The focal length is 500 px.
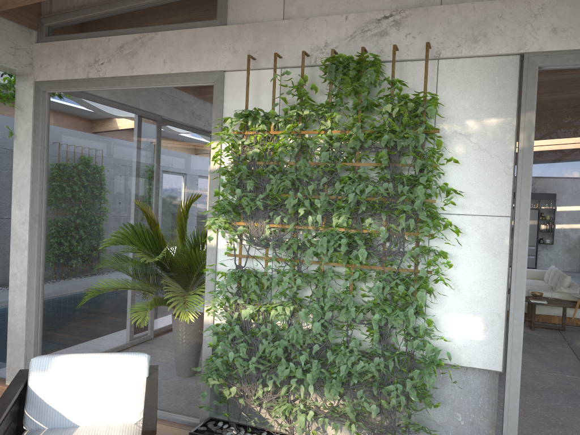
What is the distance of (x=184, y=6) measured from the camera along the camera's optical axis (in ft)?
12.6

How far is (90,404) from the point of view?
9.28ft

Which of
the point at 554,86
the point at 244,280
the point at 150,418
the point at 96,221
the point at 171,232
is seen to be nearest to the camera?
the point at 150,418

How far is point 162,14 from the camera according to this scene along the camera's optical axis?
3.91 m

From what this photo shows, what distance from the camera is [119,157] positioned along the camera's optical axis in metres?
4.05

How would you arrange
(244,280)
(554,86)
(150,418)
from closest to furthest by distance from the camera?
(150,418) → (554,86) → (244,280)

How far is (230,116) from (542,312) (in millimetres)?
2430

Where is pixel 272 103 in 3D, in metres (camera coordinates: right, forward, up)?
(-0.12, 3.41, 0.78)

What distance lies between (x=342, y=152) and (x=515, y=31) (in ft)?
4.11

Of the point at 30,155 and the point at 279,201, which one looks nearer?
the point at 279,201

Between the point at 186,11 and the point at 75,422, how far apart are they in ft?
9.63

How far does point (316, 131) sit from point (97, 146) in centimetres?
195

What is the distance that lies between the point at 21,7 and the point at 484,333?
433cm

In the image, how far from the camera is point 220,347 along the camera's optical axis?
11.3ft

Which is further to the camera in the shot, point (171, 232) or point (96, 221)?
point (96, 221)

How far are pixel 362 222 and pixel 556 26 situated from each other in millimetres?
1603

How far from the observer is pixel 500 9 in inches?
118

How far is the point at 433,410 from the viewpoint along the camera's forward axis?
10.6 ft

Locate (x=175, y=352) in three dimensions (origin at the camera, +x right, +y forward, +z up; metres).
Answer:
(-0.89, 3.88, -1.04)

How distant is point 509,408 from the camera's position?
9.85 feet

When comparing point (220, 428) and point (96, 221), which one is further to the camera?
point (96, 221)

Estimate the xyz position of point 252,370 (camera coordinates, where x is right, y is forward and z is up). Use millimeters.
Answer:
(-247, 3341, -1019)

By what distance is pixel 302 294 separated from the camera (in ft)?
11.4
